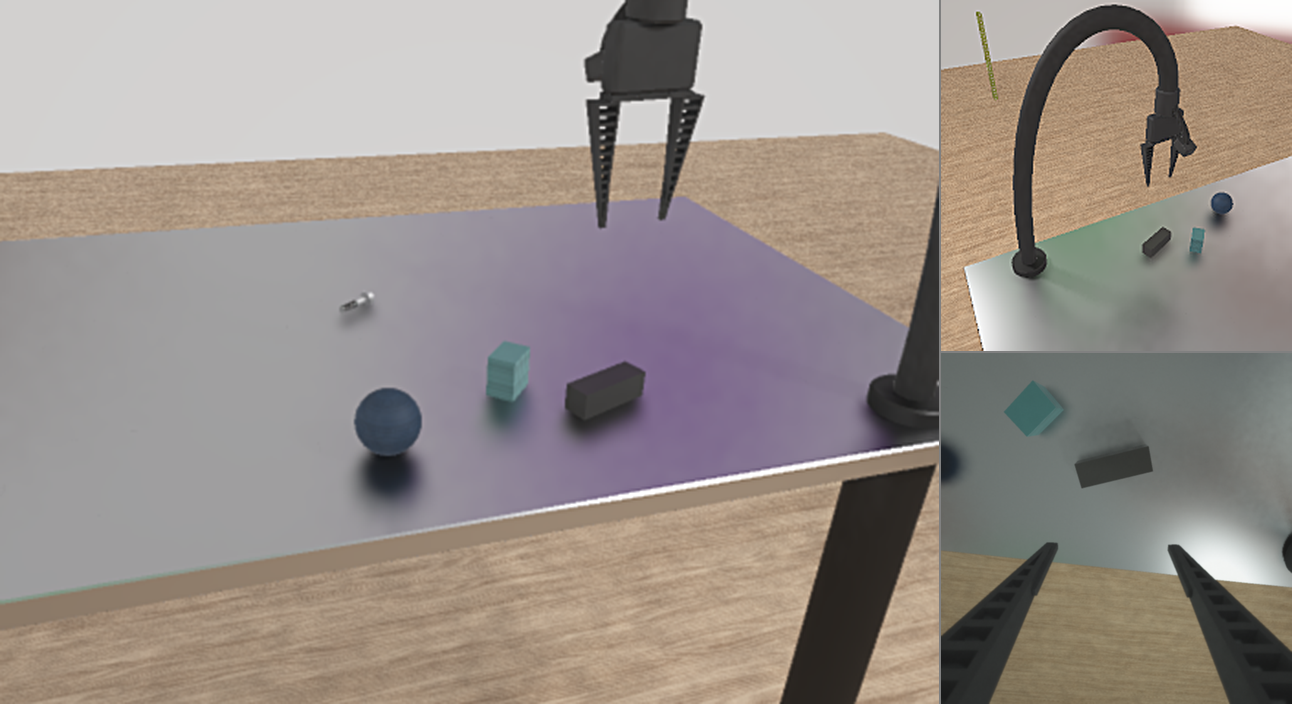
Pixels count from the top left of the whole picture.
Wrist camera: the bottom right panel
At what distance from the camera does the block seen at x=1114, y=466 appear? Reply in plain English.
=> From where the picture was taken, the block seen at x=1114, y=466 is about 303 mm away.
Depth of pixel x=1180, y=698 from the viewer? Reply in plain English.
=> Along the camera's viewing axis, pixel x=1180, y=698 is 1940 mm out.
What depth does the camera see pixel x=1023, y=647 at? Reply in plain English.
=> Pixel x=1023, y=647 is at a depth of 1692 mm.
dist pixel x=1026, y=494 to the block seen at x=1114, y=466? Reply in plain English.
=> The direct distance between pixel x=1026, y=494 and the block seen at x=1114, y=466 works out to 134 mm.
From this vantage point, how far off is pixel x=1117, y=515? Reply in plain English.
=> Pixel x=1117, y=515 has a depth from the camera of 361 mm.
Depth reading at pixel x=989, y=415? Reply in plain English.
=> The image puts pixel x=989, y=415 at a depth of 306 mm.
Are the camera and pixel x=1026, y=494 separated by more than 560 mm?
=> No.
